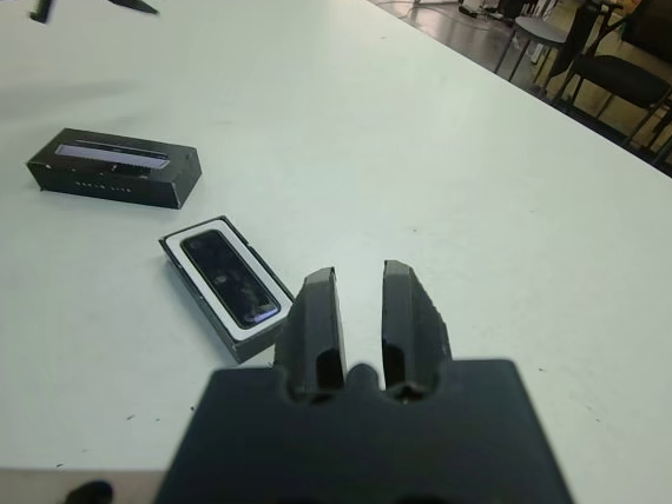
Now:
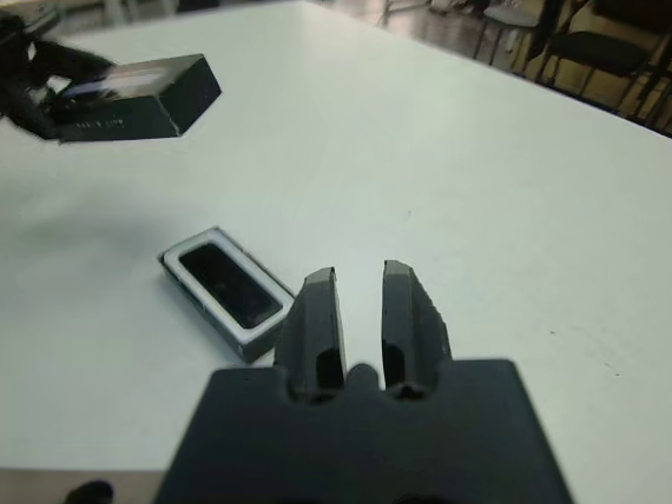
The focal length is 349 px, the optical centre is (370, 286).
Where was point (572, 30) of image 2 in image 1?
[598, 52]
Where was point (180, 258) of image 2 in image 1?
[183, 244]
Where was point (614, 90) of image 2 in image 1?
[631, 118]
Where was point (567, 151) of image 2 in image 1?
[578, 183]
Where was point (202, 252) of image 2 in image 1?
[206, 240]
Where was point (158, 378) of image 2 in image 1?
[148, 365]
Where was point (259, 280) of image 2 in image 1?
[260, 279]
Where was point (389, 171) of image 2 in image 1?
[401, 180]
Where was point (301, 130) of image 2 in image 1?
[318, 124]
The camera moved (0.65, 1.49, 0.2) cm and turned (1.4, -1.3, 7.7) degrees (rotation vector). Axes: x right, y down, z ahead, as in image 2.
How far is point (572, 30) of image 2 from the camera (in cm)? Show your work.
In image 1: (598, 52)
Lens distortion: small
With the camera's turn undone = (598, 52) rotated by (-1.4, 1.3, -7.7) degrees = (572, 32)
Parallax in y = 32 - 30 = 2 px, too small to triangulate
Estimated depth ~ 202.6 cm
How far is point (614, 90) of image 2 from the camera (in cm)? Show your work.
In image 1: (631, 118)
Lens distortion: small
With the camera's turn undone = (631, 118) rotated by (-1.4, 1.3, -7.7) degrees = (616, 92)
Parallax in x = 616 - 614 = 2 px, too small to triangulate
Estimated depth ~ 209.6 cm
